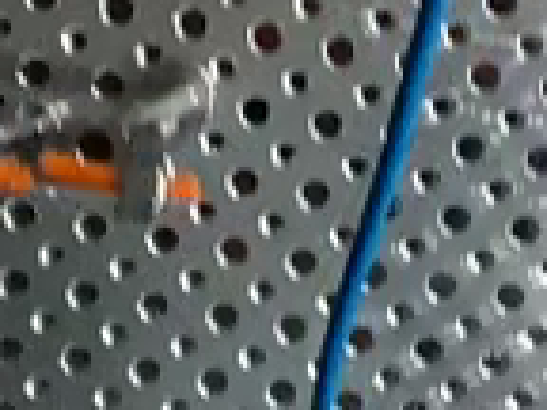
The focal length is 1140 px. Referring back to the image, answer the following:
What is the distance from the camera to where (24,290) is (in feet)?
1.069

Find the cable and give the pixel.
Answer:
(385, 172)

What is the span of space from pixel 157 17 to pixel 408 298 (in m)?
0.101

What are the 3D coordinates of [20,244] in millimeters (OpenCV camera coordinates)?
(-70, 11, 323)

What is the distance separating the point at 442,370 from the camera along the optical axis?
12.58 inches

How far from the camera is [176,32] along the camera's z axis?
0.313 m

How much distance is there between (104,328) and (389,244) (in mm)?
85

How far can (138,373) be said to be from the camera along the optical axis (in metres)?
0.332

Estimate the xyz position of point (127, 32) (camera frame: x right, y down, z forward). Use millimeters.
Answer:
(-38, -45, 312)

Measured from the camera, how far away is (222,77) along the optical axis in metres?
0.316

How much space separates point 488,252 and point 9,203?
0.134 m

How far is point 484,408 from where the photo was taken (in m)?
0.322

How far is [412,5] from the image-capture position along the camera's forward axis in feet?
1.007

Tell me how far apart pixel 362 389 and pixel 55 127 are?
0.497 feet

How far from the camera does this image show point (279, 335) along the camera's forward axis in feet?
1.059
